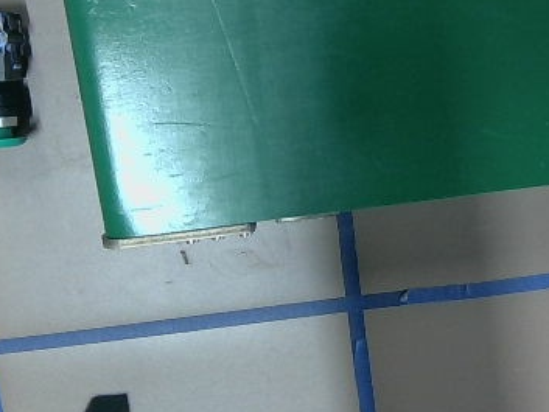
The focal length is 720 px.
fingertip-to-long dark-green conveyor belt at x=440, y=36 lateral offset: right: 6.1 centimetres
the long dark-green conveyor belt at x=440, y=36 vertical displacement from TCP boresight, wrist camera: up: 8.9 centimetres
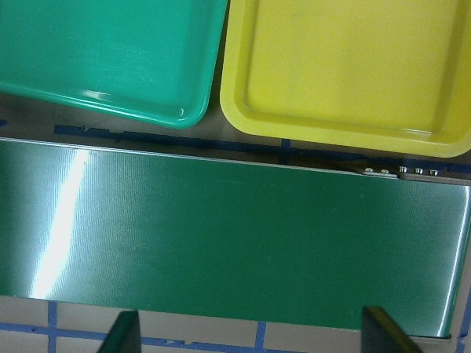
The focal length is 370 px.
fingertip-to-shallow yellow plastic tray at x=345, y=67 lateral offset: right: 11.4 centimetres
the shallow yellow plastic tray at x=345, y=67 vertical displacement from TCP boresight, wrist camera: up: 15.3 centimetres
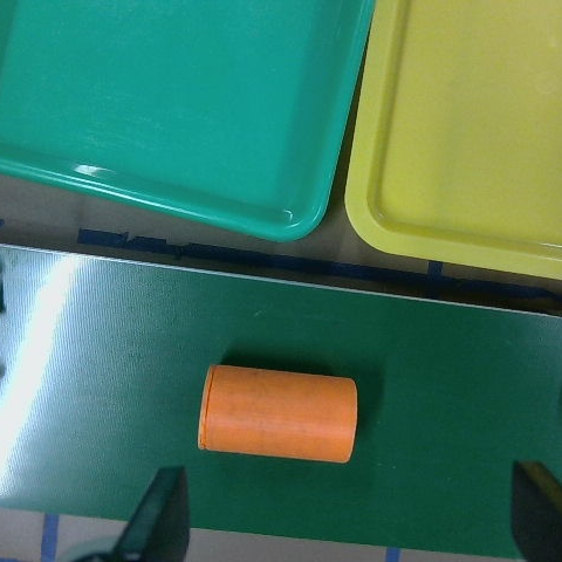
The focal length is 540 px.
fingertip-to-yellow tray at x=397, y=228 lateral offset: right: 4.9 centimetres
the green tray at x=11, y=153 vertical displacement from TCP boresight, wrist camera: up: 11.8 centimetres
